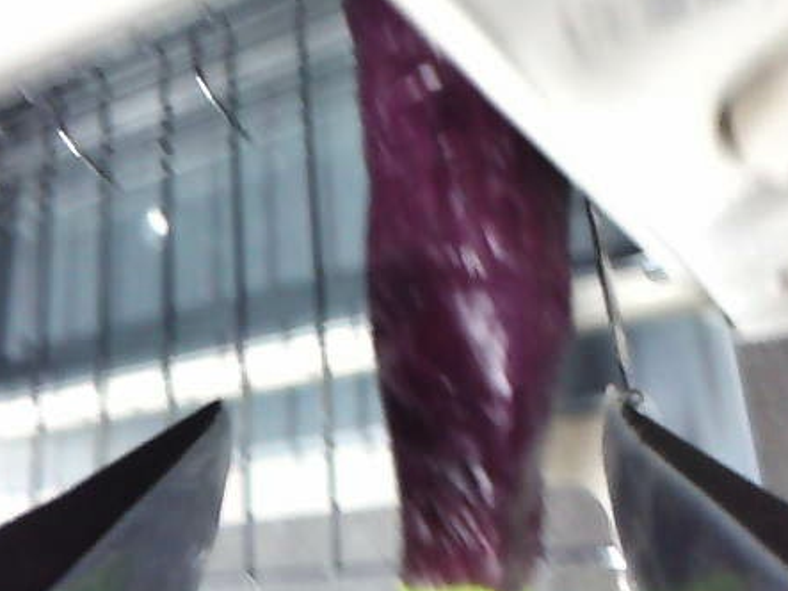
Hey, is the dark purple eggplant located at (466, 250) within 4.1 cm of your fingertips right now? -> yes
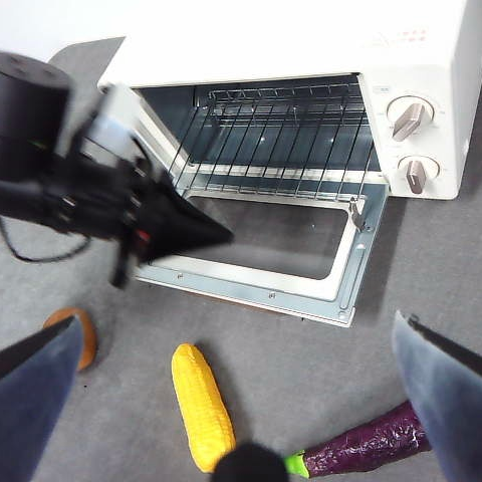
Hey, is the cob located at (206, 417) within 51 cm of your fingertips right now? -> yes
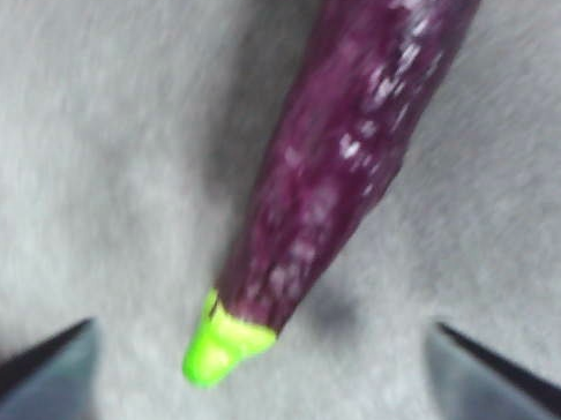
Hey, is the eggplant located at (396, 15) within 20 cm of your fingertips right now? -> yes
